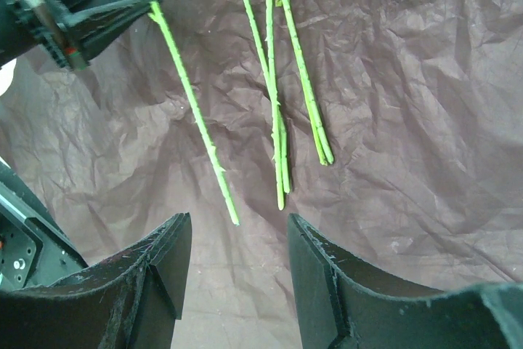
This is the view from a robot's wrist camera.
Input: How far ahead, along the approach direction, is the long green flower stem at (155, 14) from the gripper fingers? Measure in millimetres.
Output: 192 mm.
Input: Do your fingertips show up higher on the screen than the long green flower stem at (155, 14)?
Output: No.
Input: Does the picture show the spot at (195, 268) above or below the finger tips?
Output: Below.
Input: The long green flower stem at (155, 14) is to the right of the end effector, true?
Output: No.
